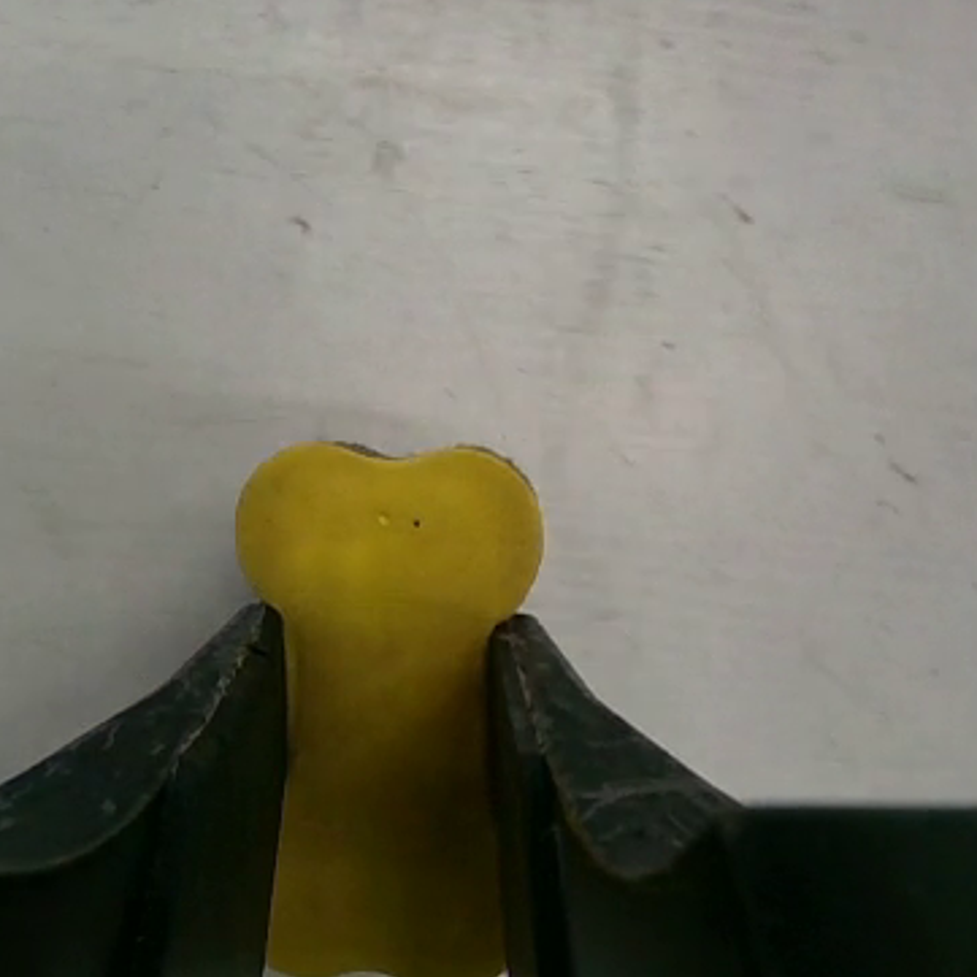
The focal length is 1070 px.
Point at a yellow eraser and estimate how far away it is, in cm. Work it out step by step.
Position in the image: (388, 561)
Opposite edges: (381, 969), (392, 460)
Size in pixels = √((392 − 381)² + (969 − 460)²) = 509 px
Real size ≈ 6.5 cm
Distance from the camera = focal length × real size ÷ size in pixels = 1070 × 6.5 ÷ 509 = 13.7 cm
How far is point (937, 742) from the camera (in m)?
0.197
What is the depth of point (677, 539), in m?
0.191
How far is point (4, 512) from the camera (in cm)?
17.3
